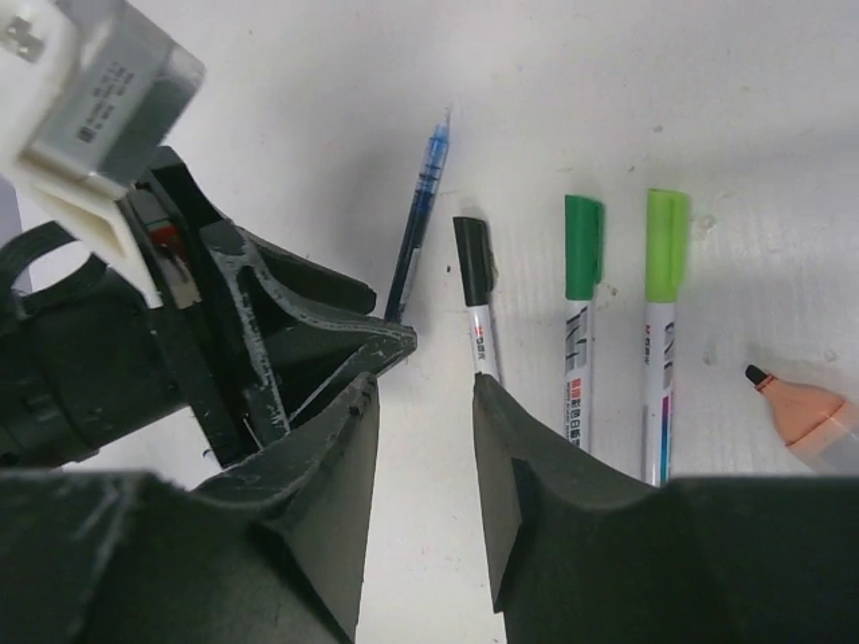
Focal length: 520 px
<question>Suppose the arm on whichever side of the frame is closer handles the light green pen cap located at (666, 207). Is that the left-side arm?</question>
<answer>no</answer>
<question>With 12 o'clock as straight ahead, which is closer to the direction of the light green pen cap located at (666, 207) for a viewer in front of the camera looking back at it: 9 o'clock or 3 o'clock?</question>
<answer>9 o'clock</answer>
